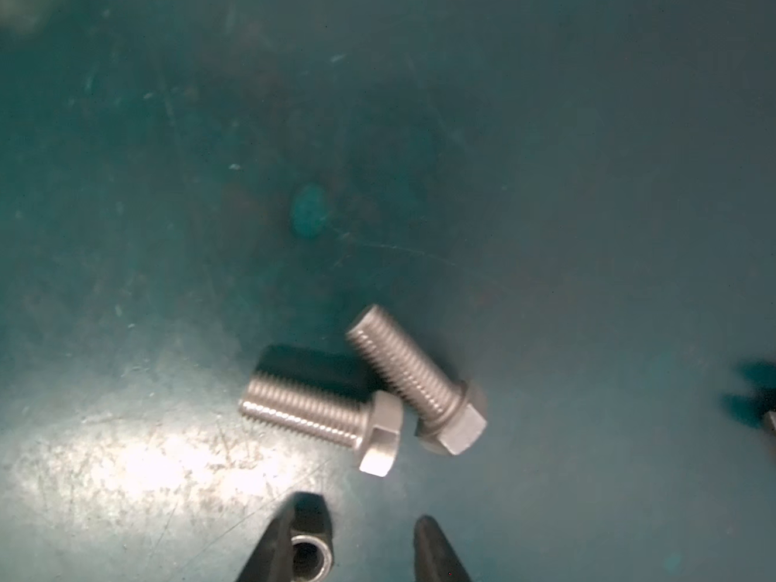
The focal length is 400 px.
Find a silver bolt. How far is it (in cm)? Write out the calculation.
Position in the image: (312, 411)
Opposite edges: (252, 376), (398, 442)
Apparent size = √((398 − 252)² + (442 − 376)²) = 160 px
Physical size ≈ 4.9 cm
Distance from the camera = focal length × physical size ÷ apparent size = 400 × 4.9 ÷ 160 = 12.3 cm
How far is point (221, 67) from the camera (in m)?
0.118
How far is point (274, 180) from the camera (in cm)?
12.6
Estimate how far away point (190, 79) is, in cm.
11.8
